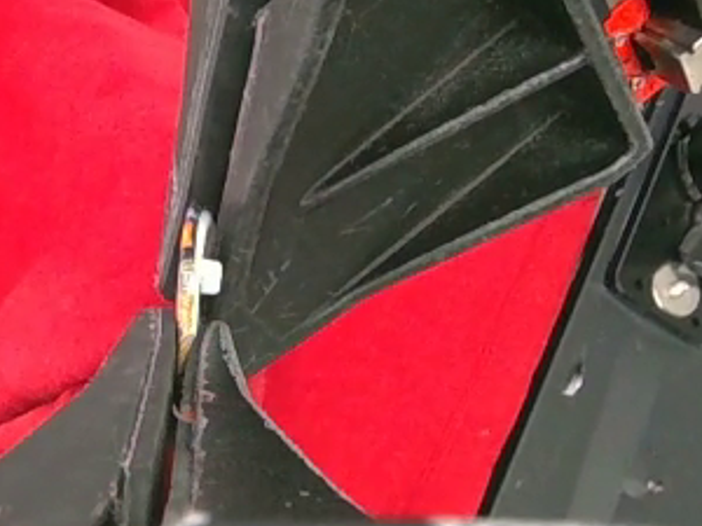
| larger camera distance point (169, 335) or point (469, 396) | point (469, 396) |
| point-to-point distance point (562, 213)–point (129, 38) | 25 centimetres |
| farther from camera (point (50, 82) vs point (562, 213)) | point (562, 213) |
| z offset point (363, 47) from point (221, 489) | 6 centimetres |
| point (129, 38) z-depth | 43 centimetres |
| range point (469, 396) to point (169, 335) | 35 centimetres |
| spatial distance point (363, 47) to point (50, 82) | 31 centimetres |
